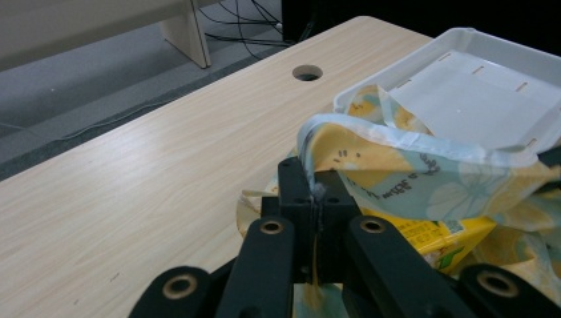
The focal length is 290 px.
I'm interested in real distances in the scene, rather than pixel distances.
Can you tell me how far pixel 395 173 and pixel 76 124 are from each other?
67.78 inches

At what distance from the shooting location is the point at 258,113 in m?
0.416

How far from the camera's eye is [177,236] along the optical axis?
0.290m

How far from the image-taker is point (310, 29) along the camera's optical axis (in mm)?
1550

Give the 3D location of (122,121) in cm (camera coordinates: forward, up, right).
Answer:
(145.4, 18.8, -79.7)

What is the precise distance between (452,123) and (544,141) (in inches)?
4.17

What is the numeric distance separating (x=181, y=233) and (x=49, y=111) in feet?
5.634

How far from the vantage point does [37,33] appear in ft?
3.737

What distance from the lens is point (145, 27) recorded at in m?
2.191

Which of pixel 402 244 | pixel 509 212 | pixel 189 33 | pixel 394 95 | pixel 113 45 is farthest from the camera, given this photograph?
pixel 113 45

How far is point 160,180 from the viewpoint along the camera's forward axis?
33.9cm

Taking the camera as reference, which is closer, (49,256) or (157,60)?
(49,256)

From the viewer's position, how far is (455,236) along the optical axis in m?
0.162

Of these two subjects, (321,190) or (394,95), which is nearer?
(321,190)

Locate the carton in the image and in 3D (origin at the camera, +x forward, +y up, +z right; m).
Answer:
(424, 236), at (0.161, -0.043, 0.081)

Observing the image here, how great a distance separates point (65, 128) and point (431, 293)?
70.10 inches

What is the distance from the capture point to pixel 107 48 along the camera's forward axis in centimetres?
199.2

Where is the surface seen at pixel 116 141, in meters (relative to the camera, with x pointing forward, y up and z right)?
(0.388, 0.023, -0.221)
